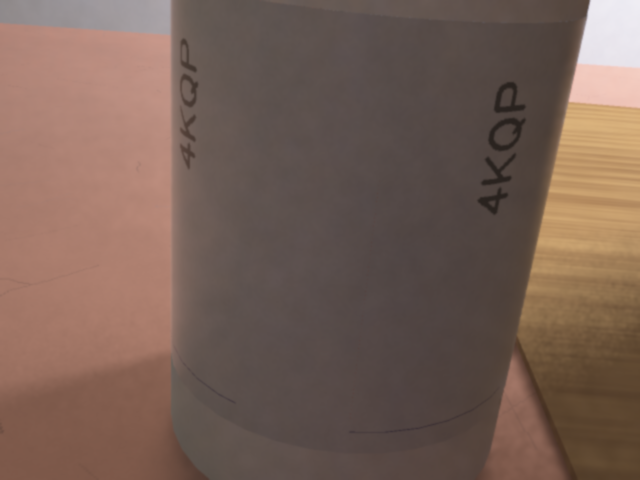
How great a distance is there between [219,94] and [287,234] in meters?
0.021

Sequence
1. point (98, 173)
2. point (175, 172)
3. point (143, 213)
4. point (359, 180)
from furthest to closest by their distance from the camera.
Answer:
point (98, 173) > point (143, 213) > point (175, 172) > point (359, 180)

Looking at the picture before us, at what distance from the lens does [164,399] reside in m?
0.150

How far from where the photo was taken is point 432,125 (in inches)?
3.77

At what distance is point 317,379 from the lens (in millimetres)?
112

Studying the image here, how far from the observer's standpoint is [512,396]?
0.527 feet

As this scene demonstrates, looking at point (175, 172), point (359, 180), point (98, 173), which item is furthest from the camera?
point (98, 173)

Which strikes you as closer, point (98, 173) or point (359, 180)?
point (359, 180)

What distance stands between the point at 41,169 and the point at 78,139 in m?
0.038

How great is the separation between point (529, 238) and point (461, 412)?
1.20 inches

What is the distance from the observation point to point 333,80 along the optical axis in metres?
0.094

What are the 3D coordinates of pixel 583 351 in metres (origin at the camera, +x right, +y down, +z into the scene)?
(0.063, 0.027, 0.177)

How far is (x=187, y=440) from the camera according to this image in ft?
0.439

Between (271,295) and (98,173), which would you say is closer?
(271,295)

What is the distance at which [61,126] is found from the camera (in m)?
0.313

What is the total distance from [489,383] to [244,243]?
49mm

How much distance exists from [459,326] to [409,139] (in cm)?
3.2

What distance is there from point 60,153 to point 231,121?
0.199 meters

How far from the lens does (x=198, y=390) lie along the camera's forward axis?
0.411 feet

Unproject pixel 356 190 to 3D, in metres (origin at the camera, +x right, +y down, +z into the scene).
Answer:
(0.005, -0.007, 0.099)

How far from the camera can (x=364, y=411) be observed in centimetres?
11.4

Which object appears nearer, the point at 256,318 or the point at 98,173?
the point at 256,318

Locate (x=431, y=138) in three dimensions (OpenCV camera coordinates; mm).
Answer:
(15, -13, 97)
